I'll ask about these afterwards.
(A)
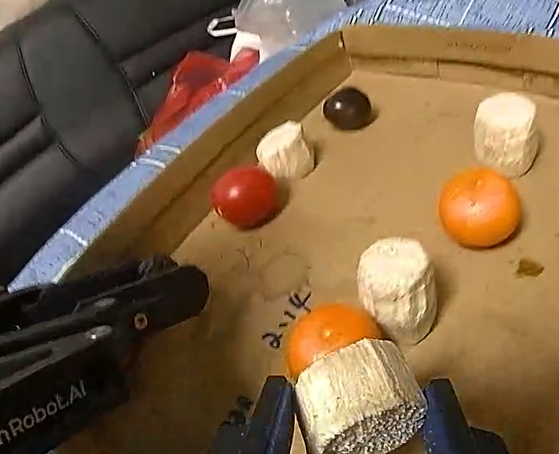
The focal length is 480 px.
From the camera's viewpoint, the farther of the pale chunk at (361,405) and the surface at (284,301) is the surface at (284,301).
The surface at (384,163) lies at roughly 9.6 in from the camera.
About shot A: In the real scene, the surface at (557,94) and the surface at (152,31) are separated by 37.3 in, point to point.
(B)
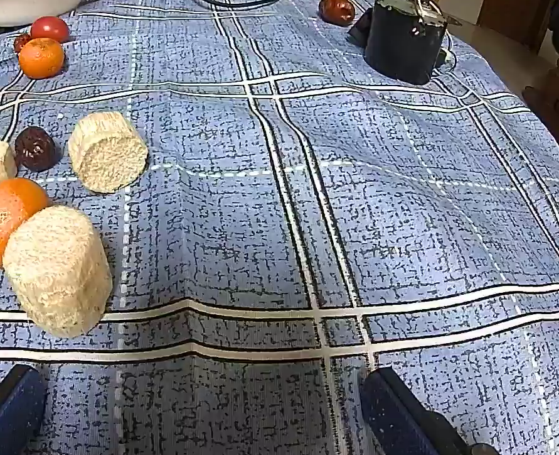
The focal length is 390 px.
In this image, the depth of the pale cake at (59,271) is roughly 3.7 in.
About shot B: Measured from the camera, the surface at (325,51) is 11.0 in away.
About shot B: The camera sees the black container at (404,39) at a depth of 9.5 in.
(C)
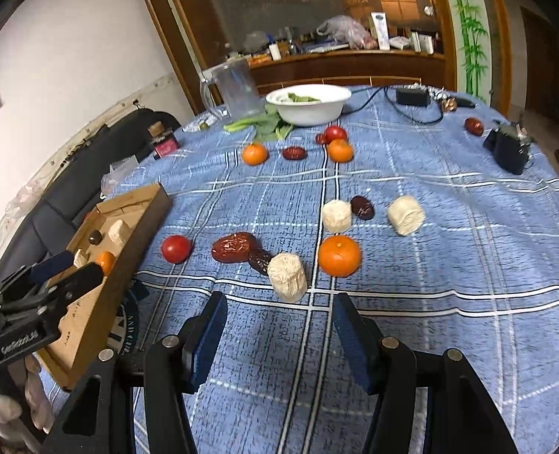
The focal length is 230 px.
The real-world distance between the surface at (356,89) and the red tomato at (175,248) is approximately 21.6 in.
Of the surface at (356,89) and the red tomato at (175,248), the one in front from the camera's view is the red tomato at (175,248).
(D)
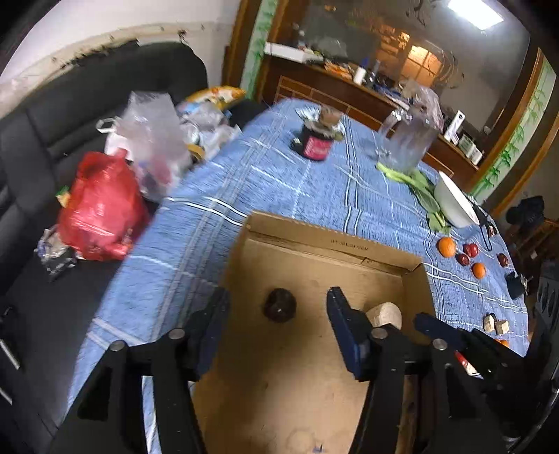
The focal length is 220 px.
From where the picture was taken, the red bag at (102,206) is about 14.2 in away.
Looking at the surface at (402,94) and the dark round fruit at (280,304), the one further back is the surface at (402,94).
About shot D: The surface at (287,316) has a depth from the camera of 6.2 in.
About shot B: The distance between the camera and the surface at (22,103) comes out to 7.2 in.
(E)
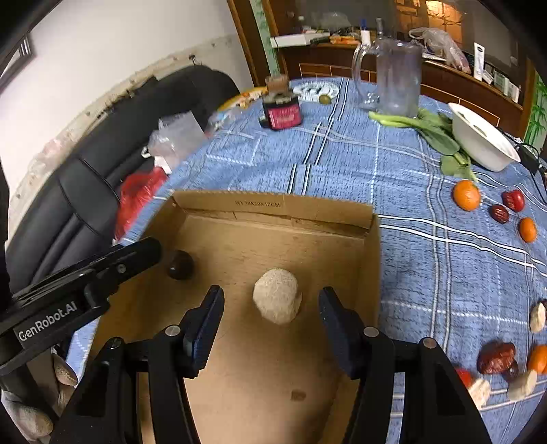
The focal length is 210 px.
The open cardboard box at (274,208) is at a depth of 7.1 in.
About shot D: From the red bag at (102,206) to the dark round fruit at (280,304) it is 18.3 in.
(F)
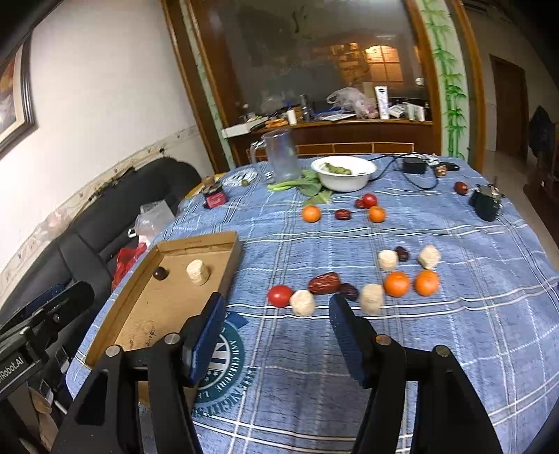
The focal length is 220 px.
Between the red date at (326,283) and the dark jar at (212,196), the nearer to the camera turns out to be the red date.
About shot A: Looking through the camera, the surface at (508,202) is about 6.6 in away.
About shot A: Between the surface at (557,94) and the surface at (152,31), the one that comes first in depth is the surface at (557,94).
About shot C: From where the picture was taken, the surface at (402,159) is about 10.1 in away.
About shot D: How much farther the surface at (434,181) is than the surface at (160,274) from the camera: 11.7 in.
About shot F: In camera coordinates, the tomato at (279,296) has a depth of 10.1 in.
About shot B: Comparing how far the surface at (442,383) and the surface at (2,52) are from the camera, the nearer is the surface at (442,383).
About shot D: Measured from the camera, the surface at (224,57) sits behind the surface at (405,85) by 12.4 in.
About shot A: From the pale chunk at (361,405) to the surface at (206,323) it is 4.6 in.
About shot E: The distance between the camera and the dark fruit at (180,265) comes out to 6.8 in.
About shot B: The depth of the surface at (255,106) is 8.1 in.
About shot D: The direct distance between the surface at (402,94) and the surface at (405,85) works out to 2.4 in.
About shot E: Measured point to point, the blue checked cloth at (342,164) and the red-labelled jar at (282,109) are 5.2 in apart.
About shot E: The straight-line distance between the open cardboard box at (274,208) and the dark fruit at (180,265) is 3.8 in.
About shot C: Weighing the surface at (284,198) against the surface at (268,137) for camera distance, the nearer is the surface at (284,198).
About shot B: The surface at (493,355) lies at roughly 5.0 in from the camera.
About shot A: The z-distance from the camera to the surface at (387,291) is 5.9 in.
